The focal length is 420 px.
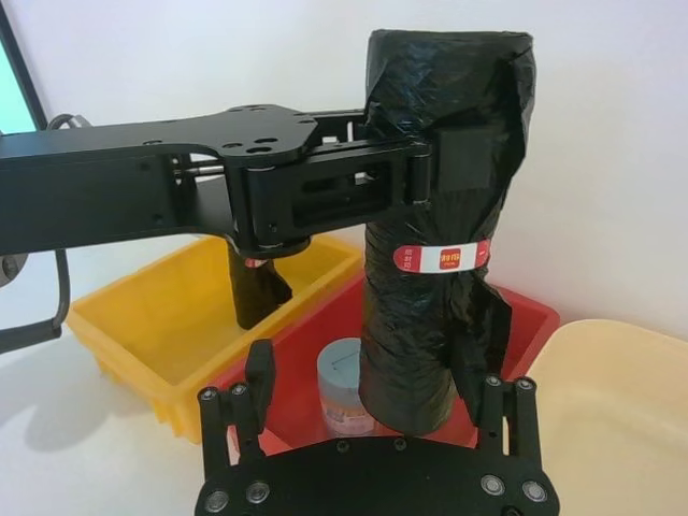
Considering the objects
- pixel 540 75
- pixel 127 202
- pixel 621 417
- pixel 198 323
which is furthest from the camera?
pixel 198 323

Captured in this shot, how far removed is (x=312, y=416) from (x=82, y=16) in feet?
2.09

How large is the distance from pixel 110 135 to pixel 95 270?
49.4cm

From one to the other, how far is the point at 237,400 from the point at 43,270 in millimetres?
562

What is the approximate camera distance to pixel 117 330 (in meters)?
0.42

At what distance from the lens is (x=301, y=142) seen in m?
0.11

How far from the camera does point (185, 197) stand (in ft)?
0.46

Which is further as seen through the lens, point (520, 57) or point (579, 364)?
point (579, 364)

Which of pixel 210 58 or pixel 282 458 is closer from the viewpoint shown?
pixel 282 458

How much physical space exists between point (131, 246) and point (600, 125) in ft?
1.91

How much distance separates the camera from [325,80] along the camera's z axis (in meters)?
0.42

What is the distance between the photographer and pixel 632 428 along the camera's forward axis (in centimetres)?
33.4

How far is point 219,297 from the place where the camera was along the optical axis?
497 mm

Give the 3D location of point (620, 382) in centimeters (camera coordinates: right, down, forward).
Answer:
(22.7, 10.3, 34.6)

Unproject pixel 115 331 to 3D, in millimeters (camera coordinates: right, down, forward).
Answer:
(-231, 74, 422)

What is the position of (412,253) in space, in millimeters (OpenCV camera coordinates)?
(22, -2, 140)

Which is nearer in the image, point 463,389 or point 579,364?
point 463,389

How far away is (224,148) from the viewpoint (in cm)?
11.3

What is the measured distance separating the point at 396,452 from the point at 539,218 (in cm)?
31.5

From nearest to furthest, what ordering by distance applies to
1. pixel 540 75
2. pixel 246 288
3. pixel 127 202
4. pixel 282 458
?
1. pixel 282 458
2. pixel 127 202
3. pixel 540 75
4. pixel 246 288

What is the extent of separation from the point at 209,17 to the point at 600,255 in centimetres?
46.1

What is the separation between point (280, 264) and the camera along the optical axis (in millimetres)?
527

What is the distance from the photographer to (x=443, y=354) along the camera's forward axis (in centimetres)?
16.5
